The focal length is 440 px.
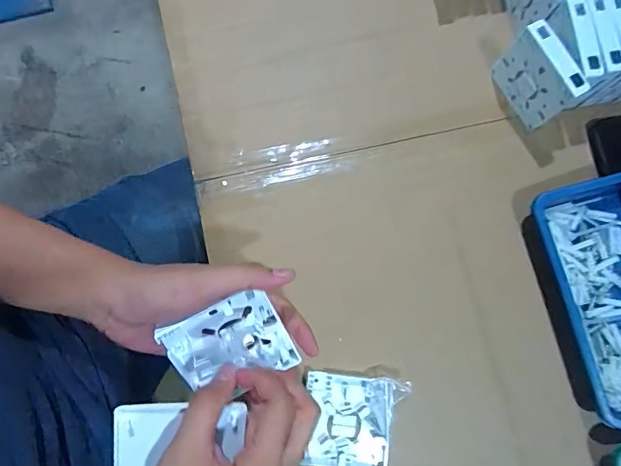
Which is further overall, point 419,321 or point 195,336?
point 419,321

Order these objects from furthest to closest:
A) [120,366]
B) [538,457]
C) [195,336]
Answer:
[538,457] → [120,366] → [195,336]

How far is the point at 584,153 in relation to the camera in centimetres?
50.9

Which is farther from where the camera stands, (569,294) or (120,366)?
(569,294)

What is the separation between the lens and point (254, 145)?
0.50 metres

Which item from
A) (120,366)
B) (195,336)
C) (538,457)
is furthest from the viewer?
(538,457)

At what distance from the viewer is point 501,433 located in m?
0.49

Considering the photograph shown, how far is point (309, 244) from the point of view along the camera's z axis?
50.0cm

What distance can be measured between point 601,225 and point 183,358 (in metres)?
0.44

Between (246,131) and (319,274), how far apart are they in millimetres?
180

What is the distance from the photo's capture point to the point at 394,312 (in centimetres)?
51.8

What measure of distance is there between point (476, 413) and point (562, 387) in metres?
0.09

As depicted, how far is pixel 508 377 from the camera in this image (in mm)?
493

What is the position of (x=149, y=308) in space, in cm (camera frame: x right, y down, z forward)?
(-11.2, 5.3, 31.0)

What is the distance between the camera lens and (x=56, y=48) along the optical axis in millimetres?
1281

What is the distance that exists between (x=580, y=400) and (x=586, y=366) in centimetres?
3.6

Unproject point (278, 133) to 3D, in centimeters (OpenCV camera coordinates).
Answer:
(-3.6, -11.2, 50.2)

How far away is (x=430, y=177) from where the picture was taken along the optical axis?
502mm

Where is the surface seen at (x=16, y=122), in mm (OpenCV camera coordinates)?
(-837, -314, 1267)

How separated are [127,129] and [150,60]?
0.22 m

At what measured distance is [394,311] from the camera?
0.52 m

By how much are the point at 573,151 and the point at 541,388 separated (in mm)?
267
